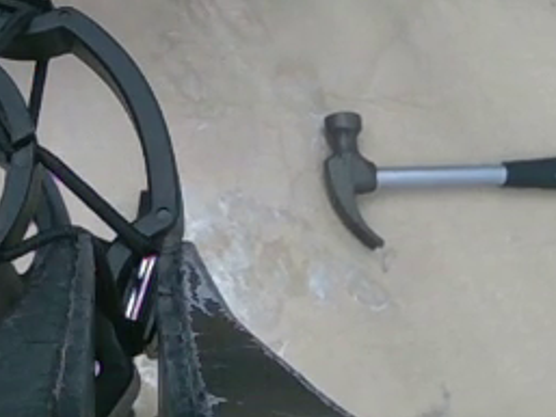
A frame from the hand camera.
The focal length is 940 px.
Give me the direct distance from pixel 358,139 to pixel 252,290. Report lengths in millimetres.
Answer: Estimated: 91 millimetres.
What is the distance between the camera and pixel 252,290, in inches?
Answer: Pixel 252,290 sits about 17.7 inches away.
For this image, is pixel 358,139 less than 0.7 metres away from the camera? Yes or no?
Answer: yes
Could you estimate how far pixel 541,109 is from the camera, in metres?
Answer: Somewhere near 0.490 metres.
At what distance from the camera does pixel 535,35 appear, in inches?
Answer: Maybe 19.6 inches.
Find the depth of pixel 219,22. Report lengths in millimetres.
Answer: It's roughly 468 millimetres from the lens.
